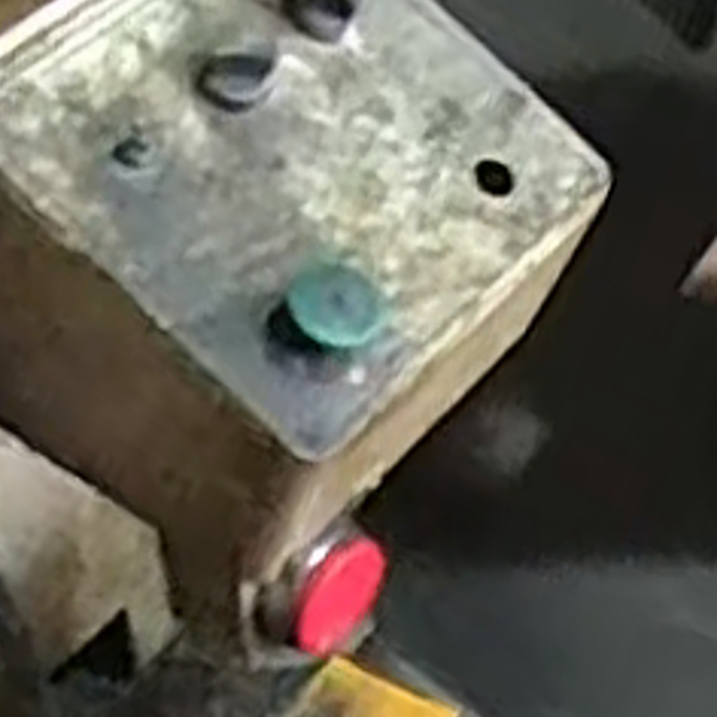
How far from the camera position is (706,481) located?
1.58 meters

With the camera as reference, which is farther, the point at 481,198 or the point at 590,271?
the point at 590,271

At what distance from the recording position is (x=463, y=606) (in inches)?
64.43

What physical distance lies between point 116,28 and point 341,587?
0.29 metres

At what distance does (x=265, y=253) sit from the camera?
0.79 meters

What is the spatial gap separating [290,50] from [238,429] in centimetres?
17.9

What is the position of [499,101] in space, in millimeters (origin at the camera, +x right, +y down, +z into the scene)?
(66, -120, 864)

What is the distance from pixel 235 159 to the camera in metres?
0.81

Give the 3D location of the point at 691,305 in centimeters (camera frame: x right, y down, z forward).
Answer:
(26.7, -4.3, 147.4)

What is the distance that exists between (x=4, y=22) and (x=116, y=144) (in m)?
0.07

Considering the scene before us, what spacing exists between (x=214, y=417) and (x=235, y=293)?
2.11 inches

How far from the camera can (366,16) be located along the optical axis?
33.75 inches

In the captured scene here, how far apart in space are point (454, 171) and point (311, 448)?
16.0 cm

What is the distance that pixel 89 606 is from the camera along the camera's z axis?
4.636ft

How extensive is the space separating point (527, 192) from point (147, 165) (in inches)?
7.07

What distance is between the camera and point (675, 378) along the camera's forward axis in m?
1.53

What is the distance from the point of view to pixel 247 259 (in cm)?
79.1

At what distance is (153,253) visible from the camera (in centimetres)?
77.8

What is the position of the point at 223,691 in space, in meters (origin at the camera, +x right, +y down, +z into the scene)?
(-0.083, 0.204, 1.124)
